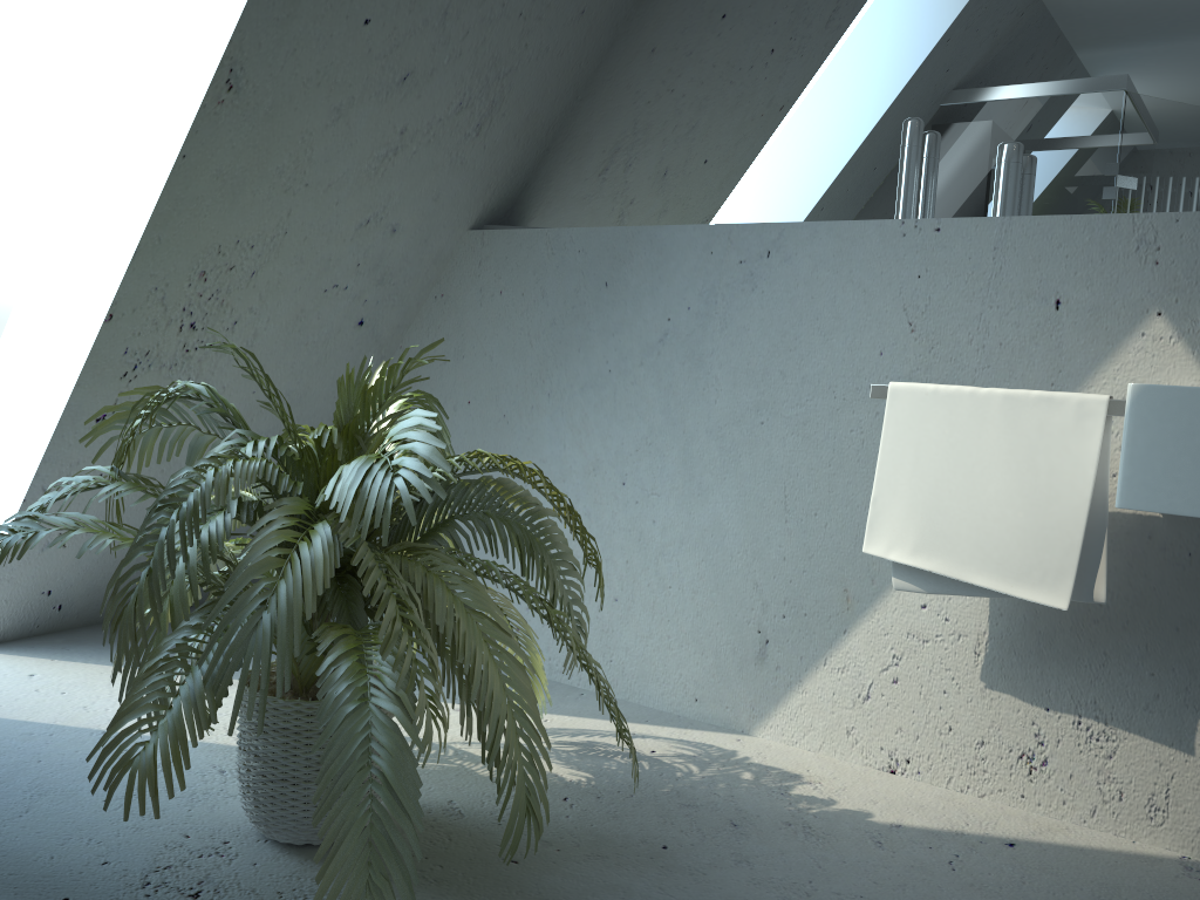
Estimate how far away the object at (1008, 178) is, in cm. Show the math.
Opposite edges: (1010, 141), (1004, 216)
Physical span ~ 15.9 cm
Span in the image = sqrt((1010 - 1004)**2 + (216 - 141)**2) = 75 px
Focal length ~ 1040 px
Depth = focal length * physical span / span in the image = 1040 * 15.9 / 75 = 220.5 cm
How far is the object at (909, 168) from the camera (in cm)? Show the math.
Opposite edges: (914, 117), (906, 219)
Physical span ~ 22.7 cm
Span in the image = sqrt((914 - 906)**2 + (219 - 117)**2) = 102 px
Depth = focal length * physical span / span in the image = 1040 * 22.7 / 102 = 231.5 cm
